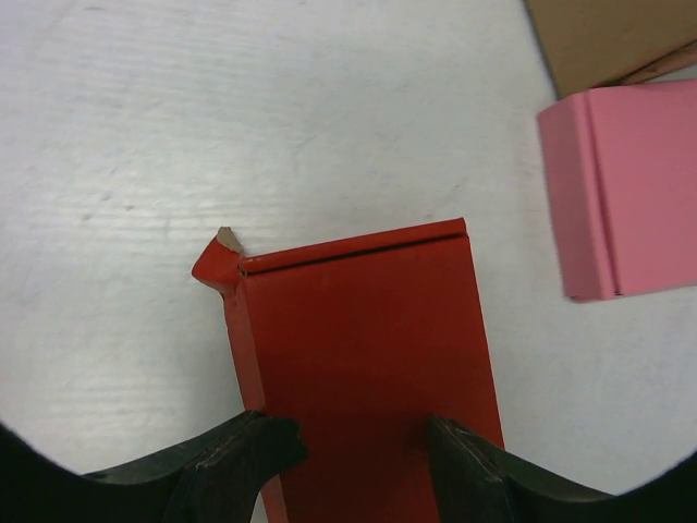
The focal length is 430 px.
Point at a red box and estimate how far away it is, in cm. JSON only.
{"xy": [359, 338], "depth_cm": 12.7}
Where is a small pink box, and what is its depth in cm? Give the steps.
Location: (618, 144)
Endpoints: (616, 87), (635, 294)
Apparent size = √((635 - 616)² + (294 - 87)²) = 208 px
Physical size ≈ 7.8 cm
Depth = focal length · physical size / apparent size = 430 · 7.8 / 208 = 16.1 cm
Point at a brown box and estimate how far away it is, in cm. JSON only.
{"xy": [599, 43], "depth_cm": 15.6}
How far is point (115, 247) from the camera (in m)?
0.150
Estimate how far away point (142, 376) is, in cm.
15.0
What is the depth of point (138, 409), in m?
0.149
